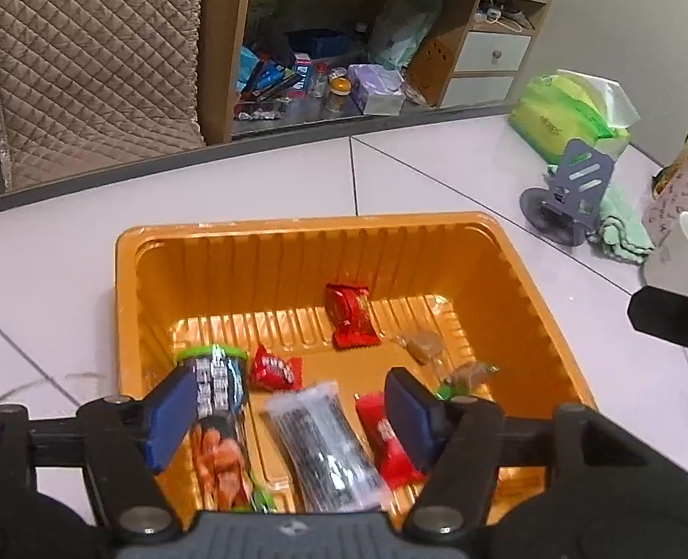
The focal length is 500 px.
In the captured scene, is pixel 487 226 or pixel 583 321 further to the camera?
pixel 583 321

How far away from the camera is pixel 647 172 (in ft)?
2.255

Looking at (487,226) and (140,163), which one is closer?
(487,226)

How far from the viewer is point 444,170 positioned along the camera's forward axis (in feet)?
1.720

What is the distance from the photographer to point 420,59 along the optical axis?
3.937 feet

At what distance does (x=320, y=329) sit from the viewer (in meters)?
0.354

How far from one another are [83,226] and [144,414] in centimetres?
31.0

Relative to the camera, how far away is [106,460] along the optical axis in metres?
0.073

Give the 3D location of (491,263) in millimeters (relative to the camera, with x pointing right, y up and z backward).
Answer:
(111, 11, -365)

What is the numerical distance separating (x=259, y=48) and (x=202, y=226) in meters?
0.935

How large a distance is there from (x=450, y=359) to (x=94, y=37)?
85.2 cm

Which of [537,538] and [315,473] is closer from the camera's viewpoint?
[537,538]

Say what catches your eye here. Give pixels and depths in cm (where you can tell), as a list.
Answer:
- orange plastic tray (473, 261): 37.9 cm
- small red candy (277, 369): 30.2 cm
- red packet (350, 315): 34.5 cm
- quilted chair (91, 27): 75.3 cm
- red bar (389, 444)
- clear dark-striped pack (325, 444)

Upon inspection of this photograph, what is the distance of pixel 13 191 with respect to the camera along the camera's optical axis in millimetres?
355

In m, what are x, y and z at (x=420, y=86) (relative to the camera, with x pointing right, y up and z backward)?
(0.209, 0.504, -1.237)

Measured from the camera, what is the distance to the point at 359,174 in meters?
0.483

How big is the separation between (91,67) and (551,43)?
3.852 ft

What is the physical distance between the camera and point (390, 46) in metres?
1.187
